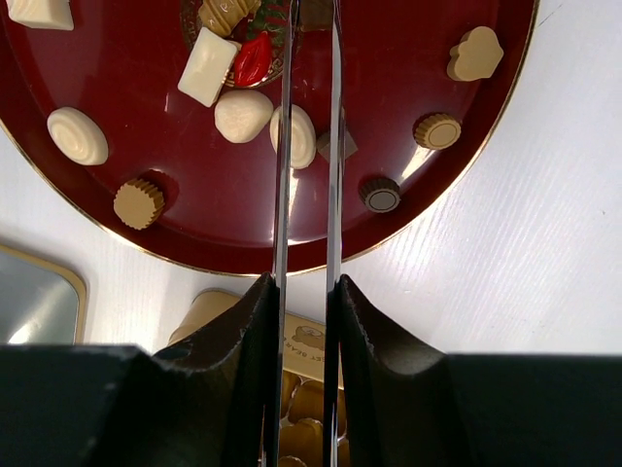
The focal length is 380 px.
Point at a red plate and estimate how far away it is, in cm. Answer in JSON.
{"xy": [115, 68], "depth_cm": 22.5}
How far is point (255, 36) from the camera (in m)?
0.21
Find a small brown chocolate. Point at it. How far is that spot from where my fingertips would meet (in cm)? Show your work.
Where the fingertips would meet: pixel (305, 279), depth ≈ 14.9 cm
Small brown chocolate: pixel (379, 194), depth ≈ 22.9 cm
Ahead = object depth − fingertip depth = 22.9 − 14.9 = 8.0 cm
Right of the fingertips ≈ 4.3 cm
Down from the fingertips ≈ -4.1 cm
Straight-line distance = √(ahead² + right² + down²) = √(8.0² + 4.3² + (-4.1)²) = 10.0 cm
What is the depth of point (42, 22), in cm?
20.6
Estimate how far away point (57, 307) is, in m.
0.30
